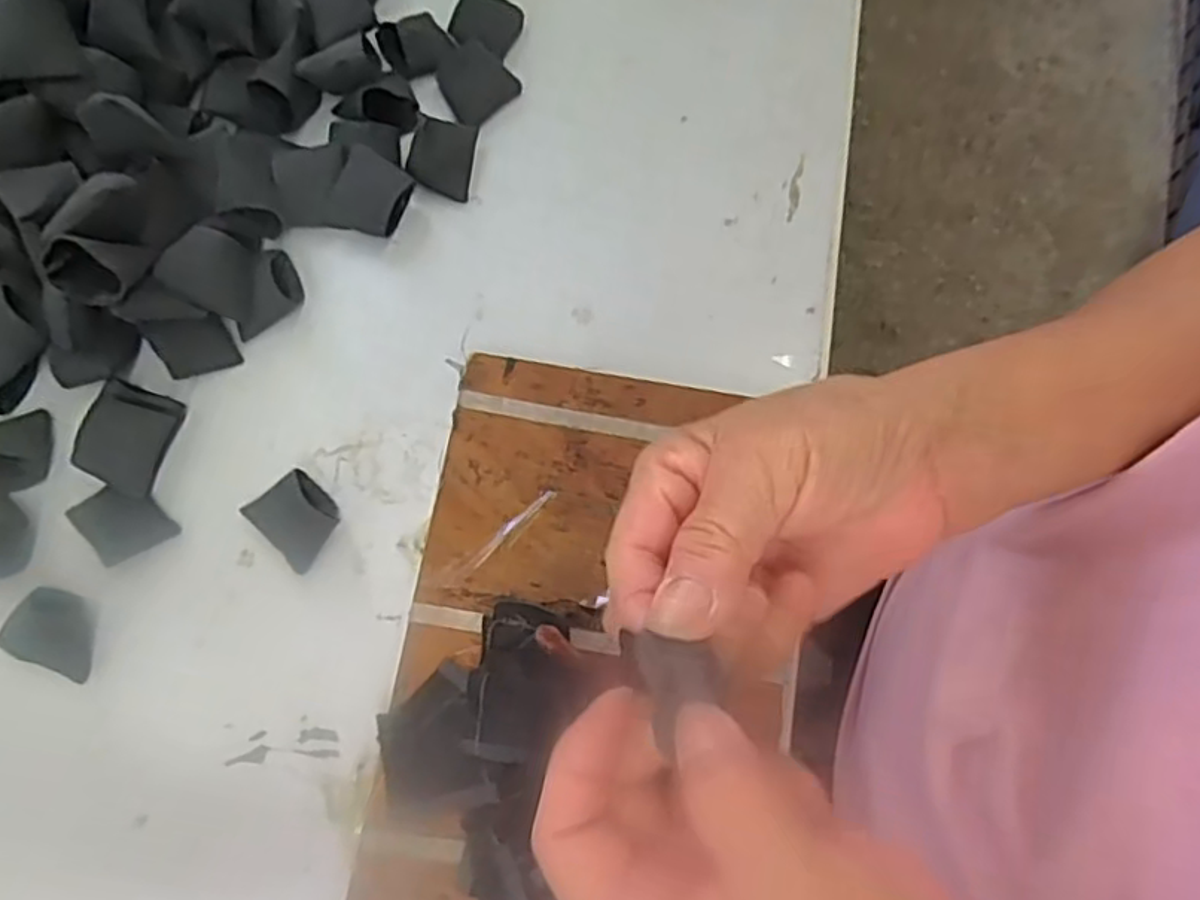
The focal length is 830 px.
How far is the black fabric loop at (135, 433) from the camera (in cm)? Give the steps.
Edges: (159, 393), (114, 493)
True span: about 5.3 cm
Span in the image = sqrt((159 - 114)^2 + (493 - 393)^2) = 110 px
Depth = focal length * true span / span in the image = 830 * 5.3 / 110 = 40.0 cm
